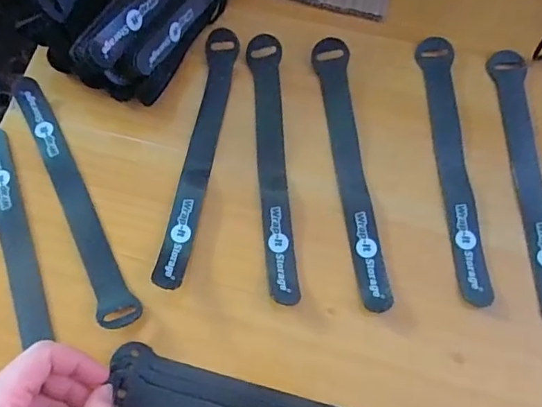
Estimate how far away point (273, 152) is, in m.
0.346
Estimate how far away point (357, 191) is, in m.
0.348
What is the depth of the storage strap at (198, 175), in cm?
35.4
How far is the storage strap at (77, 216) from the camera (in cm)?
34.3
